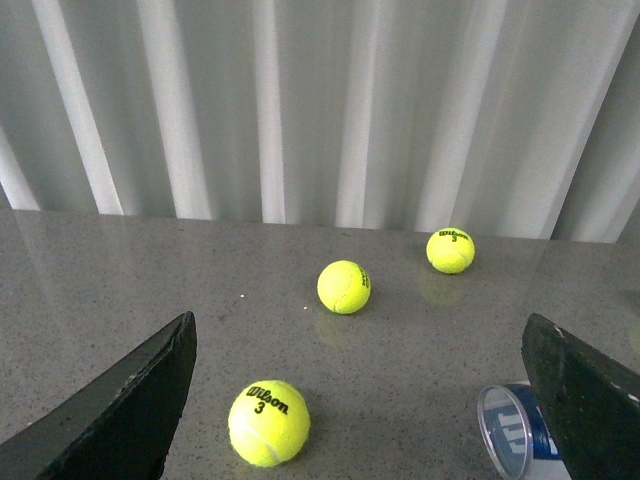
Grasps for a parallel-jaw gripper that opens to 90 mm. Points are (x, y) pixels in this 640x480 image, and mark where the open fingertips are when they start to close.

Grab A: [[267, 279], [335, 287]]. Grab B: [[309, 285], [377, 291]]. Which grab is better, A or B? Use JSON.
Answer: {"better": "B", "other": "finger_hits_object"}

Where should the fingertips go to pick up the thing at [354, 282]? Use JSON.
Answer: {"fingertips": [[312, 286], [374, 291]]}

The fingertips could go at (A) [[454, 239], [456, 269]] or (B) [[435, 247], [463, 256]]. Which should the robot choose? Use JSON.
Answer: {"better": "A", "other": "too_narrow"}

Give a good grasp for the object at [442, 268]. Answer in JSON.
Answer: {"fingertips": [[422, 244], [478, 259]]}

